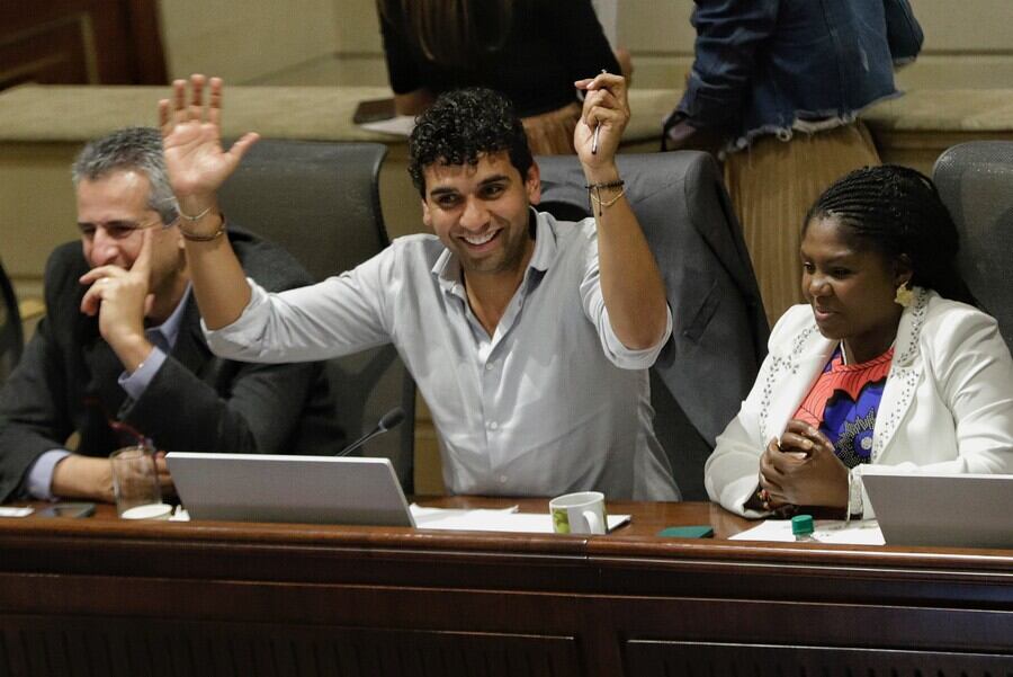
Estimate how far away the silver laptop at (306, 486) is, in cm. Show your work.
Edges: (174, 486), (404, 492)
Real size ≈ 31.6 cm
Size in pixels = √((404 − 174)² + (492 − 486)²) = 230 px
Focal length ≈ 4390 px
Depth = focal length × real size / size in pixels = 4390 × 31.6 / 230 = 603.1 cm
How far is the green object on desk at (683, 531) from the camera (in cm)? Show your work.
Edges: (659, 532), (713, 532)
Real size ≈ 7.6 cm
Size in pixels = 713 − 659 = 54 px
Depth = focal length × real size / size in pixels = 4390 × 7.6 / 54 = 617.9 cm
